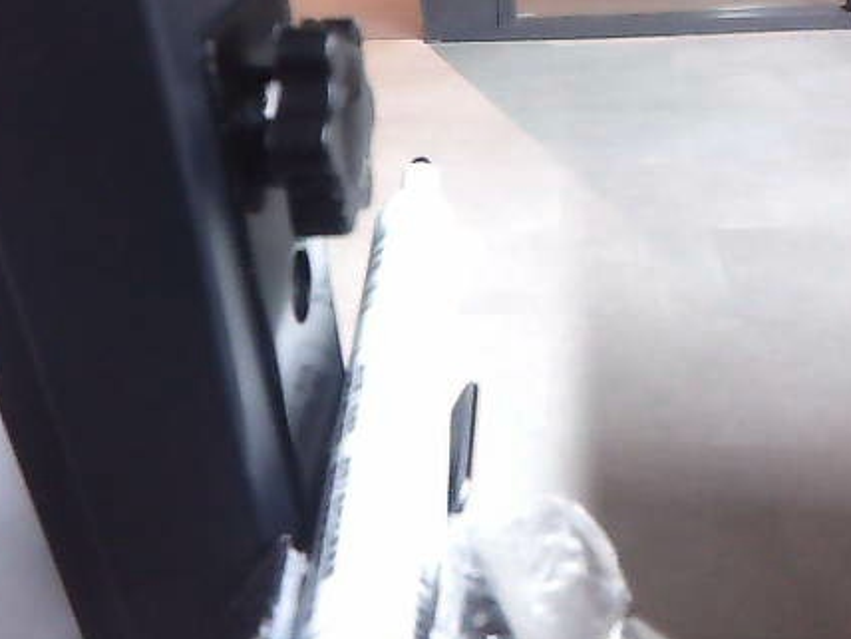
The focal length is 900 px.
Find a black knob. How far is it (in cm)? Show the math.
Location: (317, 92)
Endpoints: (319, 22), (319, 233)
Apparent size = 233 - 22 = 211 px
True size ~ 2.1 cm
Depth = focal length * true size / apparent size = 900 * 2.1 / 211 = 9.0 cm
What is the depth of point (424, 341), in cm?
12.7
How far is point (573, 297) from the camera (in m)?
1.66
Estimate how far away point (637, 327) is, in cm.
156.6
